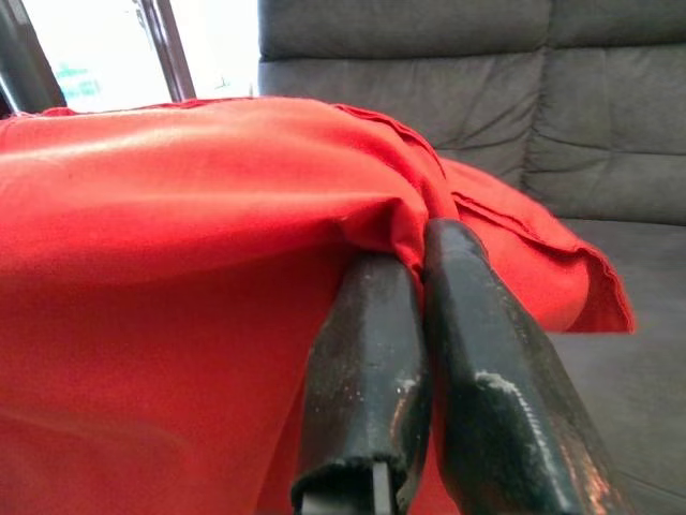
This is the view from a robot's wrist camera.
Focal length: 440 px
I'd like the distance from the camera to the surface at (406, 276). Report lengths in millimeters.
70 mm
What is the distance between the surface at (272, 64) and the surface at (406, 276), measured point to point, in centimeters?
107.3 cm
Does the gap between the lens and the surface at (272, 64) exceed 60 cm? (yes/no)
Yes
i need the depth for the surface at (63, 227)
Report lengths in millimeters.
79 mm
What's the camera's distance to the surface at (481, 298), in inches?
2.5 in
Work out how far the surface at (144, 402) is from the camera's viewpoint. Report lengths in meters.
0.099 m
